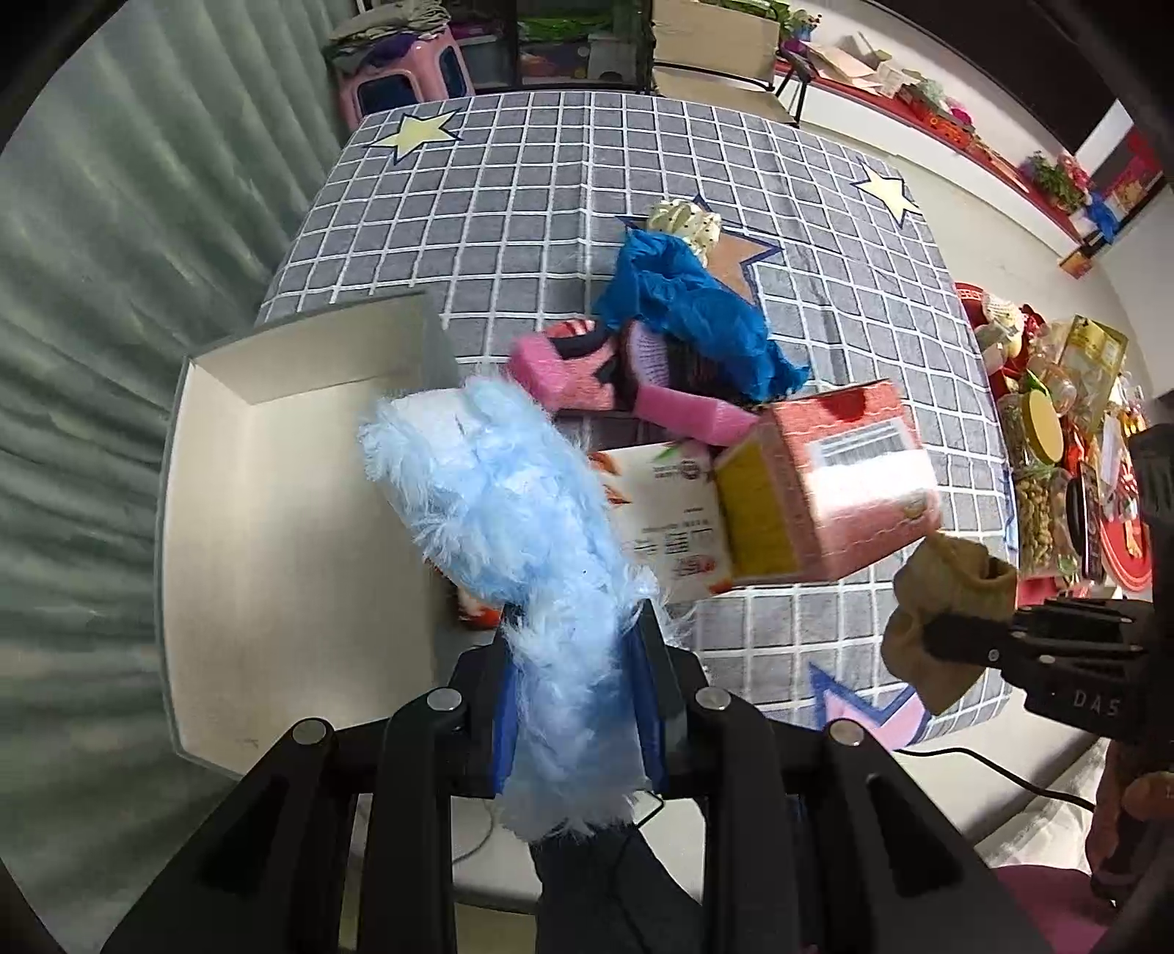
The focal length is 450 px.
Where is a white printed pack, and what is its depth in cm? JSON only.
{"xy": [668, 514], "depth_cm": 24.1}
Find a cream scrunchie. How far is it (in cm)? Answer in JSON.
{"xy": [683, 221], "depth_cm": 30.2}
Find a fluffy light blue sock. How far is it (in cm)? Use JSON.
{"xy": [507, 507], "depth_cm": 10.6}
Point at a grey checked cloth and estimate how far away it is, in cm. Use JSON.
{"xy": [551, 184], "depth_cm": 37.2}
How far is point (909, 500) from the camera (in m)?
0.159
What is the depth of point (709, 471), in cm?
25.2
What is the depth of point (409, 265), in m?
0.348
